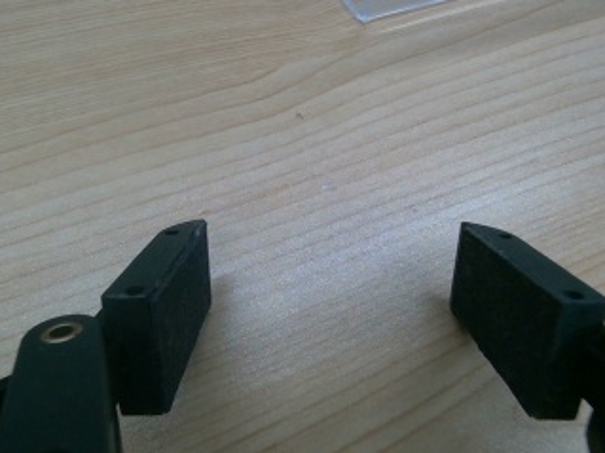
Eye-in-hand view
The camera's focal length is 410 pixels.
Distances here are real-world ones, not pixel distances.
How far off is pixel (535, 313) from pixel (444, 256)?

~78 millimetres

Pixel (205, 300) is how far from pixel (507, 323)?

~72 millimetres

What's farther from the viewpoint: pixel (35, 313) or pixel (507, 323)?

Pixel (35, 313)

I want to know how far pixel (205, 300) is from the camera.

~107 millimetres

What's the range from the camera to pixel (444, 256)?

~158 millimetres

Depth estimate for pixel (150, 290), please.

~71 millimetres

